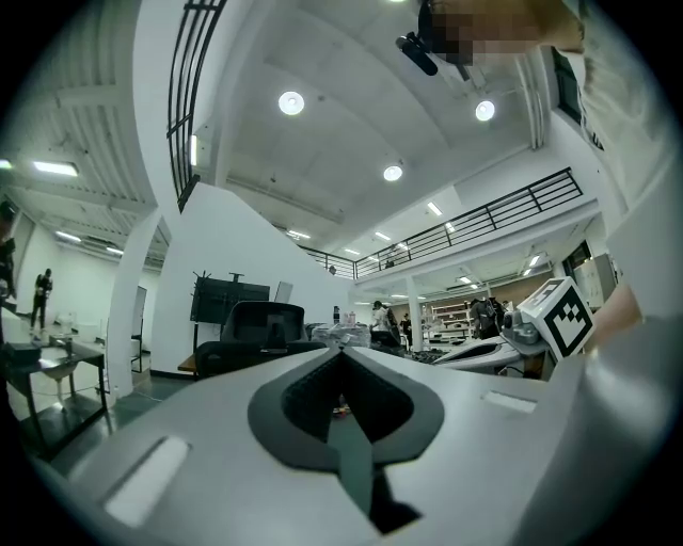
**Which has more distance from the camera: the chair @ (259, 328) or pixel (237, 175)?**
pixel (237, 175)

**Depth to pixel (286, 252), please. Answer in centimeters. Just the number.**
330.8

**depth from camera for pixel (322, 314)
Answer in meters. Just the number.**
3.401

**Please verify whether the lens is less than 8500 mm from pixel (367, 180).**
Yes

